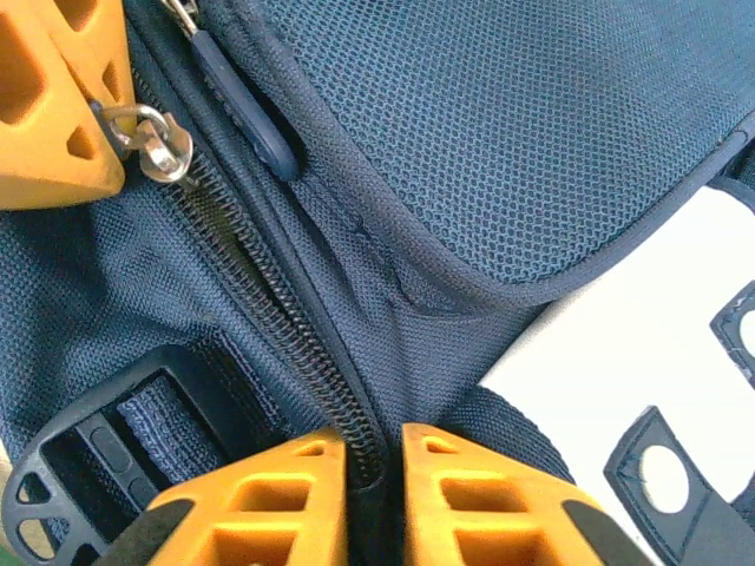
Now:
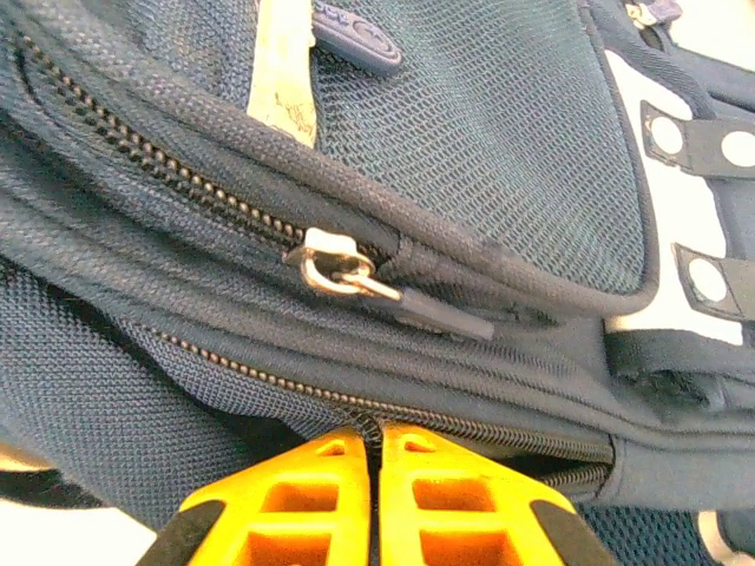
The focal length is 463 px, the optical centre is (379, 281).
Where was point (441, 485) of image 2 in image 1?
moved
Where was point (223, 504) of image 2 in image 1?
on the gripper
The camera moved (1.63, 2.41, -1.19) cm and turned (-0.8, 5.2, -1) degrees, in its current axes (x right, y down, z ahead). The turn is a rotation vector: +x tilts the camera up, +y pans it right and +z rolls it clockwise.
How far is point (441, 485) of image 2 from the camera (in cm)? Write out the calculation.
Same point in image 1: it moved, so can't triangulate
Depth by eye ≈ 7.3 cm
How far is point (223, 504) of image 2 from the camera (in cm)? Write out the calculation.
Same point in image 1: it moves with the camera, so can't triangulate
Depth by eye ≈ 6.3 cm
